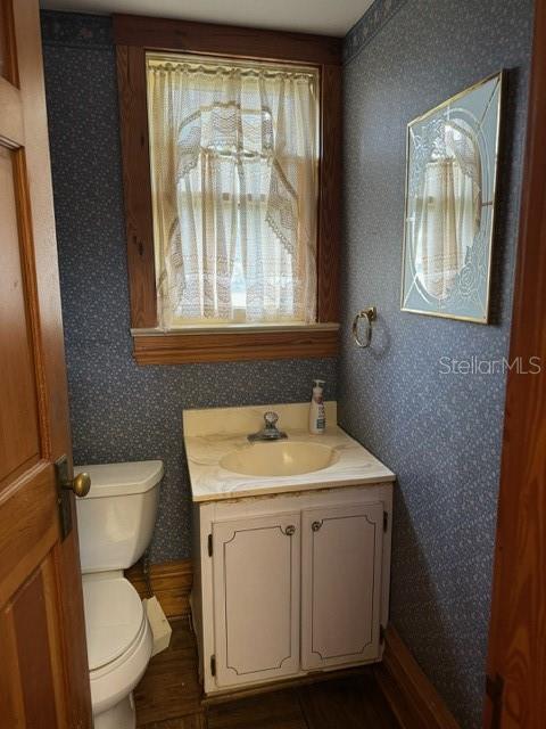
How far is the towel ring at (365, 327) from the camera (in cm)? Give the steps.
Endpoints: (371, 306), (361, 349)
True size ≈ 16.5 cm
Apparent size = sqrt((371 - 361)^2 + (349 - 306)^2) = 44 px
Focal length ≈ 490 px
Depth = focal length * true size / apparent size = 490 * 16.5 / 44 = 183.8 cm
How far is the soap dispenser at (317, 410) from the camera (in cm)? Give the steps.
Endpoints: (317, 379), (317, 434)
True size ≈ 24.0 cm
Apparent size = 434 - 379 = 55 px
Depth = focal length * true size / apparent size = 490 * 24.0 / 55 = 213.8 cm
